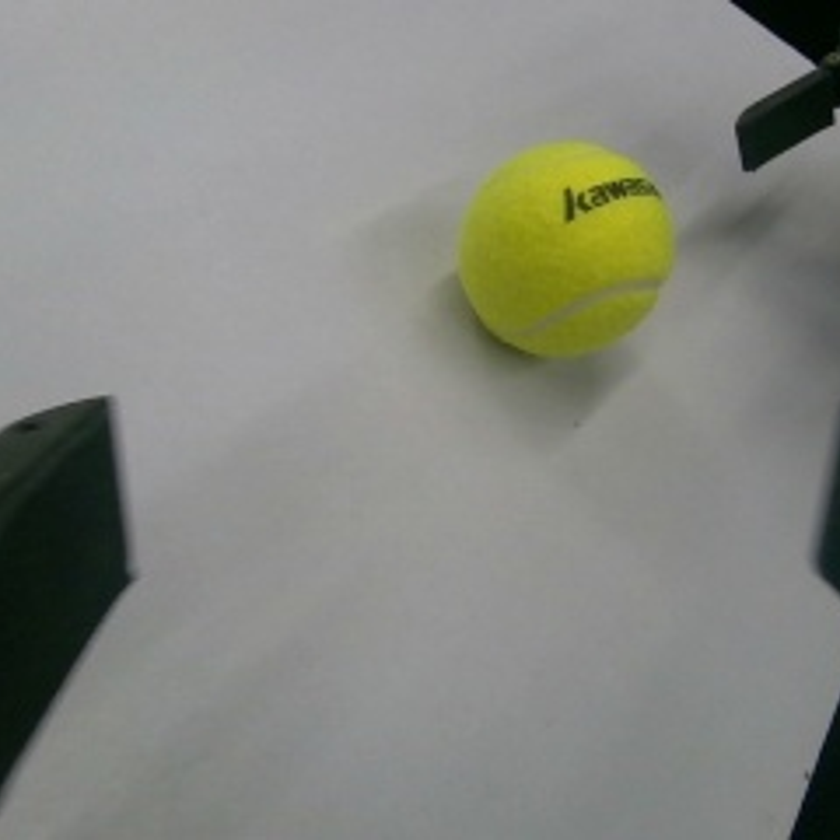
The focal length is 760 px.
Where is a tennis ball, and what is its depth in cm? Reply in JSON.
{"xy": [565, 239], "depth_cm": 20.9}
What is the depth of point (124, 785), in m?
0.159
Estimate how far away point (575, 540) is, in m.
0.228
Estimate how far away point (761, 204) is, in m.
0.363
